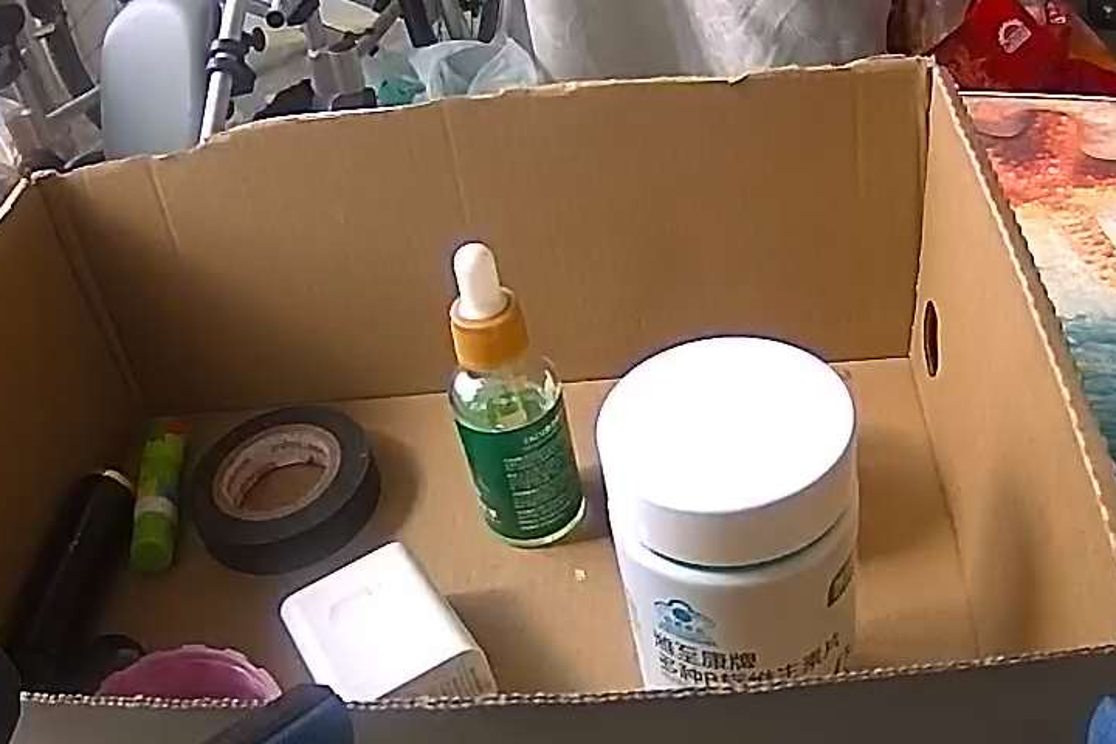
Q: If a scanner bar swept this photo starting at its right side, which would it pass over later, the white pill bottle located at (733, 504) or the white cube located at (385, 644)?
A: the white cube
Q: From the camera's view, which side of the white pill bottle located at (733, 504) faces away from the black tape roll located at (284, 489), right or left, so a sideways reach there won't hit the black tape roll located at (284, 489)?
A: right
